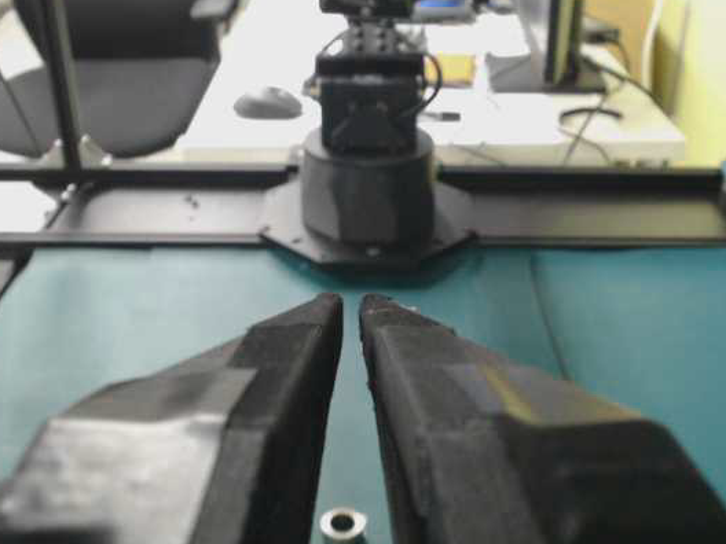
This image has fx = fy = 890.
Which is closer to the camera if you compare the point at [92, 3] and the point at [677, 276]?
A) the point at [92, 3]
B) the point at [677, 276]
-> B
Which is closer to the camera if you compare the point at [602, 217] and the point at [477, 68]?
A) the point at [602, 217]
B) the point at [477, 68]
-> A
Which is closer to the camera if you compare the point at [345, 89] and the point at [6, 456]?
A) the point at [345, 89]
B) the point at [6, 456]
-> B
